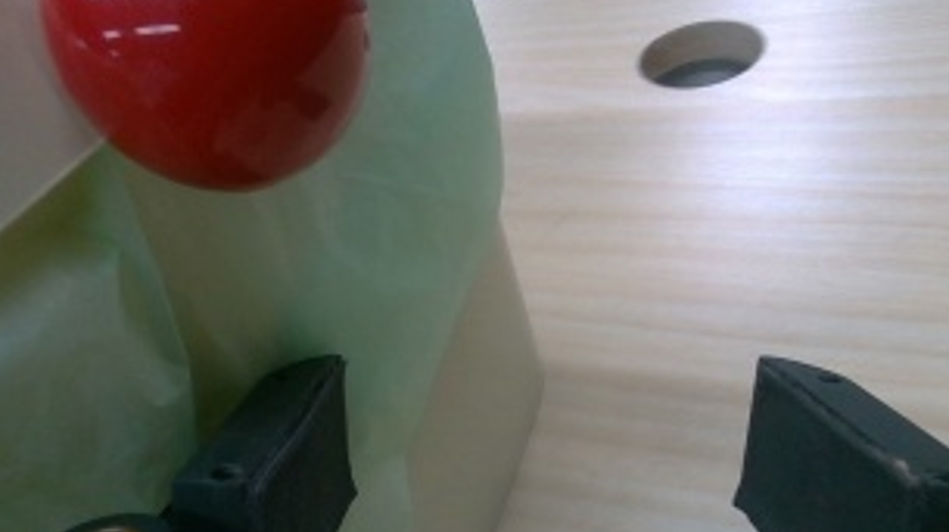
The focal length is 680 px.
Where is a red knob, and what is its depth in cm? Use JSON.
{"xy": [213, 66], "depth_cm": 6.3}
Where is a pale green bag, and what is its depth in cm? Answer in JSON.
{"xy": [20, 409], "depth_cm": 6.6}
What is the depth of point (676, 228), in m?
0.222
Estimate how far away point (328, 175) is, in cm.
9.0
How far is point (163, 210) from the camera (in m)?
0.074
